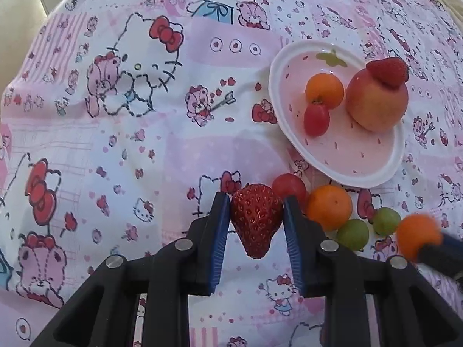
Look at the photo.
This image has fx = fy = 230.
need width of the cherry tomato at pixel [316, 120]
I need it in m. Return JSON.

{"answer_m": 0.029}

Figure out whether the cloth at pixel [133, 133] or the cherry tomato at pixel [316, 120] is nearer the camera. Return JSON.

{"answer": "cloth"}

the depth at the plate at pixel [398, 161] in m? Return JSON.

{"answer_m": 0.248}

